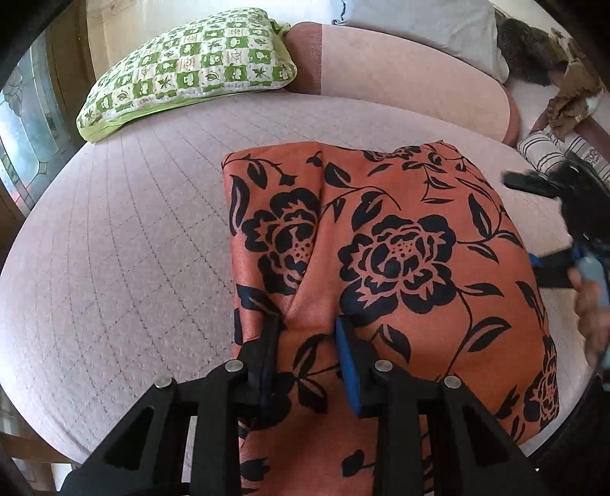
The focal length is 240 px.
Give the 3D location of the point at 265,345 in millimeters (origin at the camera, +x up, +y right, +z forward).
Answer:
(-34, -16, 89)

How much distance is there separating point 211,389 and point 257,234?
0.086m

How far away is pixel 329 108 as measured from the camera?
40.6 cm

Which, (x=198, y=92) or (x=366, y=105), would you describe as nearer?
(x=198, y=92)

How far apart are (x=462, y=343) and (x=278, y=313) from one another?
0.095m

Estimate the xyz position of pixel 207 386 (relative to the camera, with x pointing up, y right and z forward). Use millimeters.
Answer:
(-40, -31, 63)

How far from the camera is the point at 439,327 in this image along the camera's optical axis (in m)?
0.099

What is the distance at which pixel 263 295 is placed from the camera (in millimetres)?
114

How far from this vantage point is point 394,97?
41.7 cm

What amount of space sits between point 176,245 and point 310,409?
6.94 inches

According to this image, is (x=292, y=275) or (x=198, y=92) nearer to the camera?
(x=292, y=275)

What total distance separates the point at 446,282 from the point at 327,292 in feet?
0.215

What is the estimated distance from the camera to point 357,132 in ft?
1.093

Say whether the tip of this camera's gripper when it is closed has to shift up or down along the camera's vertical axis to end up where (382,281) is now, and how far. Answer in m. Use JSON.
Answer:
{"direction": "up", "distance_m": 0.024}

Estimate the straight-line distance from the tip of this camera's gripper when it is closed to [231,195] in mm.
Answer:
87

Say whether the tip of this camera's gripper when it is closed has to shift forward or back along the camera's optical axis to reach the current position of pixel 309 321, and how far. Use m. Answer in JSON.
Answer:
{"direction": "back", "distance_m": 0.021}

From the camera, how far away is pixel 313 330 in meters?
0.107

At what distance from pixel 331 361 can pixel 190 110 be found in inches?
19.29

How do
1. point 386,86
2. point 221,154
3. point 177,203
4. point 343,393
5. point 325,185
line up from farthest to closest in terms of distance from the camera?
point 386,86 → point 221,154 → point 177,203 → point 325,185 → point 343,393

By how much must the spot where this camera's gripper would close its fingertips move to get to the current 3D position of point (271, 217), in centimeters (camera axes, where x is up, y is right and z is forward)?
(6.0, -1.9, 0.4)

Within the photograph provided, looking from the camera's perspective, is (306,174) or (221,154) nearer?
(306,174)

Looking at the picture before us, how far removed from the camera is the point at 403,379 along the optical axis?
6.6 centimetres

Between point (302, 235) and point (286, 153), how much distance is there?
0.228 ft

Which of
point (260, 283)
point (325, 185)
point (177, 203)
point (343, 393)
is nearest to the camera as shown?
point (343, 393)

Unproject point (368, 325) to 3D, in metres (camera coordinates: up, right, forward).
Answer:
(-0.032, 0.031, 0.109)

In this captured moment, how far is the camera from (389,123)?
0.386 meters

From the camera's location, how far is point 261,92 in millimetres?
430
